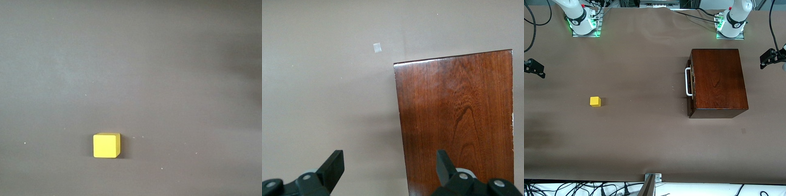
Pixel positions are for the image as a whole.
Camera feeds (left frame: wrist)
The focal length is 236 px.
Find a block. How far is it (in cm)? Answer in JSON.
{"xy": [107, 144], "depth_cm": 50.9}
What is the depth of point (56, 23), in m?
0.537
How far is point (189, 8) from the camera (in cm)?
52.3
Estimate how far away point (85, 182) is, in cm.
57.1
